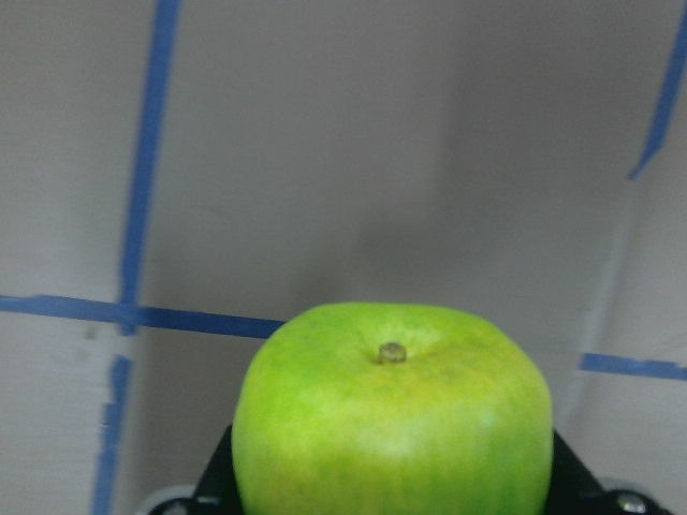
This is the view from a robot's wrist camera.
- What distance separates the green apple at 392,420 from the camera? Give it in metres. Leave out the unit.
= 0.131
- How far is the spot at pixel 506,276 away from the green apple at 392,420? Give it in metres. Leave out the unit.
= 0.145
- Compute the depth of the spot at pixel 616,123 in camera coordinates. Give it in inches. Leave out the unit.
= 9.6
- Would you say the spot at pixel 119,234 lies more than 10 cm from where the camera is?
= Yes.
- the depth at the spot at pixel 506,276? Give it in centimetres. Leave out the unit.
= 25.3
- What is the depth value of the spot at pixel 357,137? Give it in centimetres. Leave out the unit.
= 23.4
